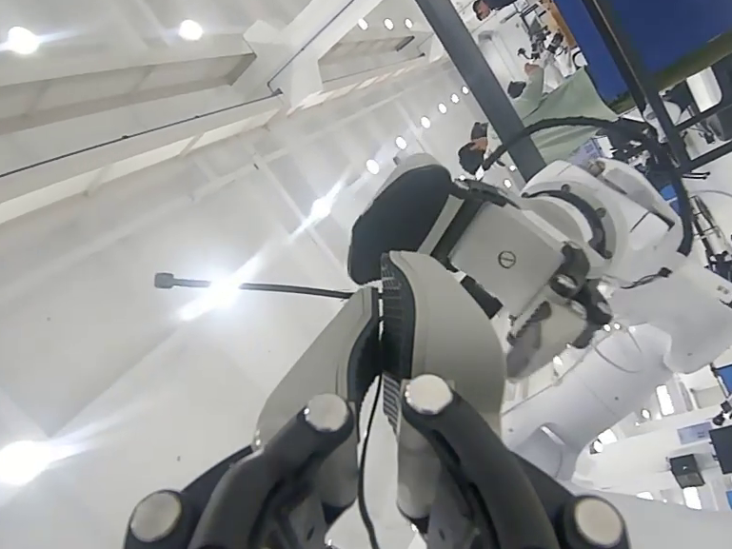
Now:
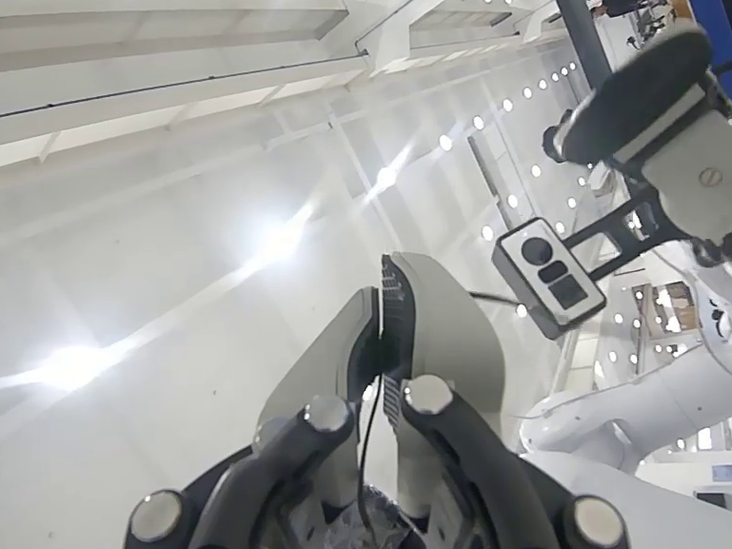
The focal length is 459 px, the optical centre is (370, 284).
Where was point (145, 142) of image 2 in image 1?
[65, 211]
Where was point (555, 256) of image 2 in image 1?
moved
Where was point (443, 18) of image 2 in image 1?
[349, 49]
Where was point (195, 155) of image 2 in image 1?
[121, 216]
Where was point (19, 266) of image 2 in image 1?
out of view
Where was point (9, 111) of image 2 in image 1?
out of view
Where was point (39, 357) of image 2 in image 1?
out of view
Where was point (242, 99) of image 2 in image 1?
[161, 153]
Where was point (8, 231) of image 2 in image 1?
out of view
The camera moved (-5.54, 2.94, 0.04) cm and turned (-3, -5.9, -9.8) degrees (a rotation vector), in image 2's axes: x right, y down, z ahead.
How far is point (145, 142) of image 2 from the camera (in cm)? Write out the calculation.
Match in image 1: (65, 211)
Lens distortion: too large to triangulate
Depth ≈ 413.3 cm
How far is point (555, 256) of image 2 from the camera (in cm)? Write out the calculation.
Match in image 1: it moved, so can't triangulate
Depth ≈ 27.6 cm
